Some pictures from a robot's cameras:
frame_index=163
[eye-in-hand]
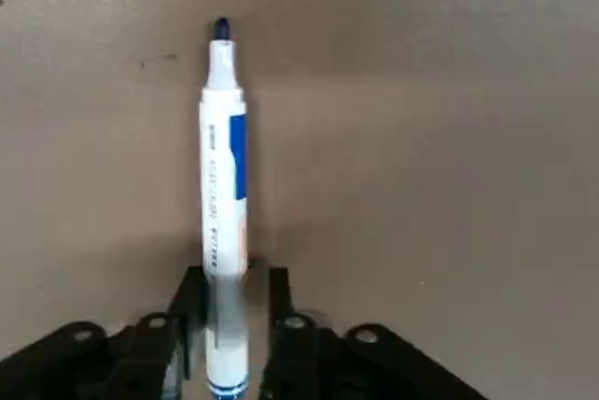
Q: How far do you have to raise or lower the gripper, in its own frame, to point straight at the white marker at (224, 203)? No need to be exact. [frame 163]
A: Up by 0.04 m
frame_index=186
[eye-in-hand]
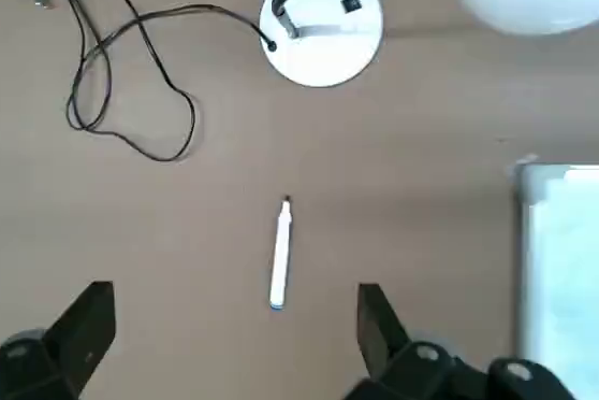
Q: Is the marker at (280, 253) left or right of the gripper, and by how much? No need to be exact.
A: Right by 0.03 m
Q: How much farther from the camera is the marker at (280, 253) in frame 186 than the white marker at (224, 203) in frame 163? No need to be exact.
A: 0.36 m
